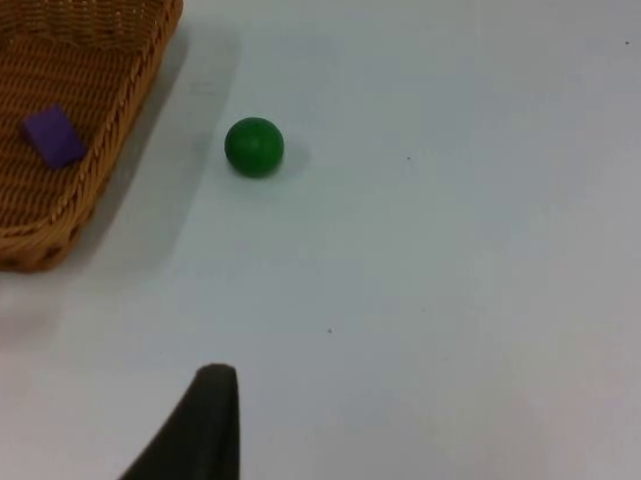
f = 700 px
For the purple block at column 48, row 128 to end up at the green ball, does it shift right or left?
right
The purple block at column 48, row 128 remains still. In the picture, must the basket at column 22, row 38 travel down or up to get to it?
down
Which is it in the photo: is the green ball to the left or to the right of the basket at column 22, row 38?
right
